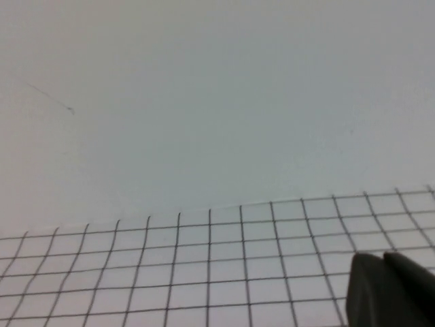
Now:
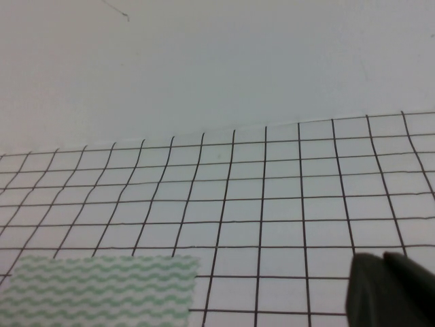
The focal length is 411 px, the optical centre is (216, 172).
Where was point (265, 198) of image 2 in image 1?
[211, 282]
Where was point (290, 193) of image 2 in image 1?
[235, 275]
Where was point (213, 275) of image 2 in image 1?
out of view
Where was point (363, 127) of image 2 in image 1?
[299, 210]
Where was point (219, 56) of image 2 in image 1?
[164, 145]
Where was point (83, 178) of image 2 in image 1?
[23, 267]
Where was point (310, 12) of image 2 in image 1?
[247, 109]
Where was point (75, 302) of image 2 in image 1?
out of view
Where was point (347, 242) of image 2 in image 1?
[291, 324]
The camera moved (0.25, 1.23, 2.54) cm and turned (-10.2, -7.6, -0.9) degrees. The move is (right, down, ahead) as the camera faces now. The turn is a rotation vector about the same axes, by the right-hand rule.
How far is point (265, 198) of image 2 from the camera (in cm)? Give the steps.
In image 1: (211, 282)
Lens distortion: small
With the camera's turn undone = (211, 282) rotated by (10.2, 7.6, 0.9) degrees = (264, 207)
Disparity in y = 207 − 198 = 9 px, too small to triangulate
Depth by eye ≈ 53.4 cm
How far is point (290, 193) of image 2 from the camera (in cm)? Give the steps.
In image 1: (235, 275)
Lens distortion: small
With the camera's turn undone = (235, 275) rotated by (10.2, 7.6, 0.9) degrees = (288, 201)
Disparity in y = 201 − 193 = 8 px, too small to triangulate
Depth by eye ≈ 53.5 cm
